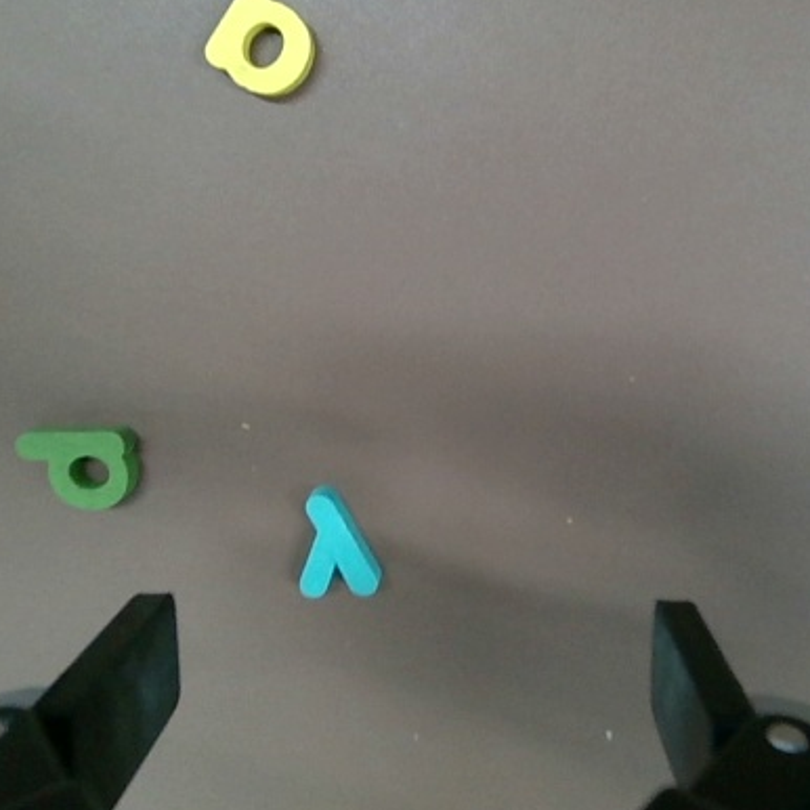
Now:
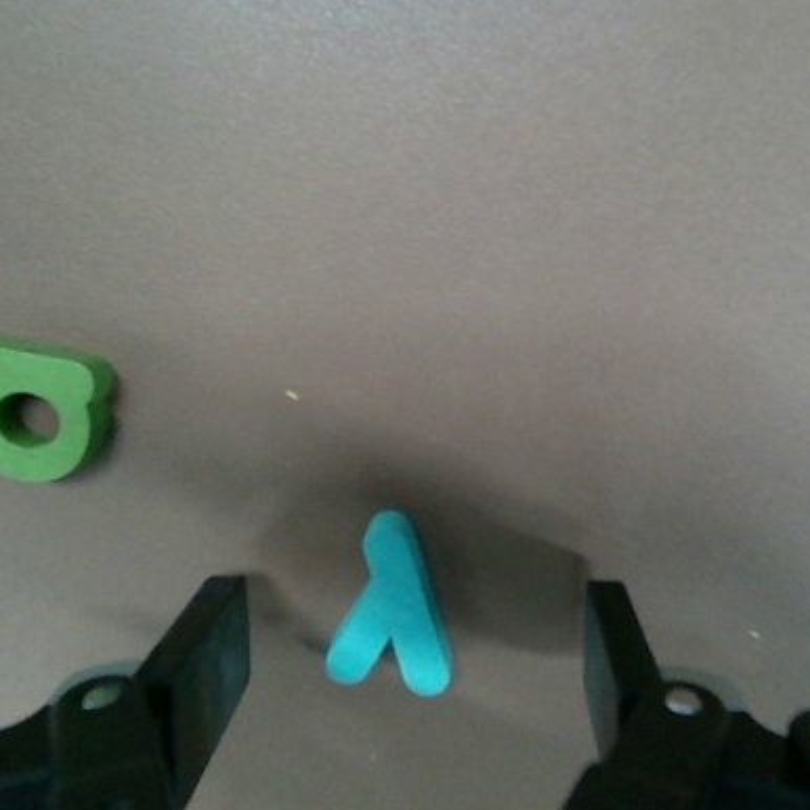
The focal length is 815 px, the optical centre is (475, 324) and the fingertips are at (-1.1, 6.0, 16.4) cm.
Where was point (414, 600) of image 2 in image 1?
[346, 538]
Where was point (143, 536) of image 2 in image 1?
[175, 530]
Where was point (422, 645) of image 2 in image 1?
[356, 564]
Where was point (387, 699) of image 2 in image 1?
[344, 603]
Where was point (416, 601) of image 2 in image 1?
[347, 538]
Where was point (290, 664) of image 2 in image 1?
[281, 594]
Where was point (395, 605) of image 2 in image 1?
[335, 544]
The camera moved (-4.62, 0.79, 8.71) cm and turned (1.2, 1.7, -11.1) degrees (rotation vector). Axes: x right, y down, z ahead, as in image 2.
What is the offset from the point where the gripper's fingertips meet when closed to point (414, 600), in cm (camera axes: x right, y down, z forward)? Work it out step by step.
Match in image 1: (346, 538)
Lens distortion: small
With the camera's turn undone = (346, 538) rotated by (-1.2, -1.7, 11.1) degrees = (279, 526)
Parallax in x = 279 - 414 = -135 px
Pixels from centre = 279 - 475 = -196 px
Depth = (focal length * move right - pixels from centre * move ahead) / parallax = (815 * (-4.62) - (-196) * 8.71) / (-135) = (-3765.3 - (-1707.16)) / (-135) = -2058.14 / (-135) = 15.2 cm
Right of the camera = (x - centre x) * depth / focal length = (414 - 475) * 15.2 / 815 = -1.1 cm
Down from the camera = (y - centre y) * depth / focal length = (600 - 324) * 15.2 / 815 = 5.1 cm
From the fingertips = (right, down, depth) - fingertips = (-1.1, 5.1, 15.2) - (-1.1, 6.0, 16.4) = (0.0, -0.9, -1.2) cm
Would the fingertips close on that exact spot? yes
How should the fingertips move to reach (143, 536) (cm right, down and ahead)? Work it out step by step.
Match in image 1: (175, 530)
Lens distortion: small
With the camera's turn undone = (175, 530) rotated by (-1.2, -1.7, 11.1) degrees = (109, 486)
Parallax in y = 486 - 536 = -50 px
Pixels from centre = 486 - 324 = 162 px
Depth = (focal length * move down - pixels from centre * move ahead) / parallax = (815 * 0.79 - 162 * 8.71) / (-50) = (643.85 - 1411.02) / (-50) = -767.17 / (-50) = 15.3 cm
Right of the camera = (x - centre x) * depth / focal length = (143 - 475) * 15.3 / 815 = -6.2 cm
Down from the camera = (y - centre y) * depth / focal length = (536 - 324) * 15.3 / 815 = 4.0 cm
From the fingertips = (right, down, depth) - fingertips = (-6.2, 4.0, 15.3) - (-1.1, 6.0, 16.4) = (-5.1, -2.0, -1.1) cm
Would the fingertips close on that exact spot? no
